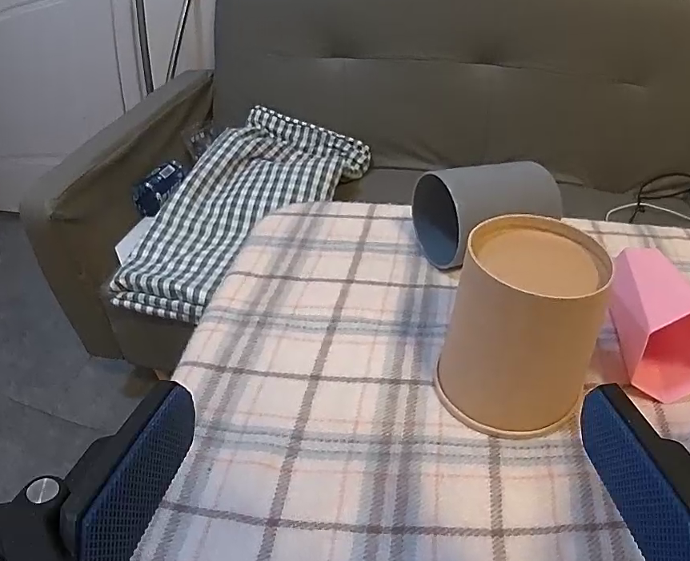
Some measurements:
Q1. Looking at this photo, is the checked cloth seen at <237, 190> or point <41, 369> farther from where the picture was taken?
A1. It's point <41, 369>.

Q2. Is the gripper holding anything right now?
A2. No, it isn't holding anything

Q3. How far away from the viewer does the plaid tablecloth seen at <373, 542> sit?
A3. 19.3 cm.

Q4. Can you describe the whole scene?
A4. A table covered with a plaid cloth holds a tan container standing upside down, a grey cylindrical container on its side and a pink angular container. Behind it is a grey-brown sofa with a green and white checked cloth draped over one end. Two dark gripper fingers with blue pads show at the lower edges of the view.

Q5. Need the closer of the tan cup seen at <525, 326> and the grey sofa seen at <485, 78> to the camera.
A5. The tan cup, by the look of it.

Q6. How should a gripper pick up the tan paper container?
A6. Grip its sides gently

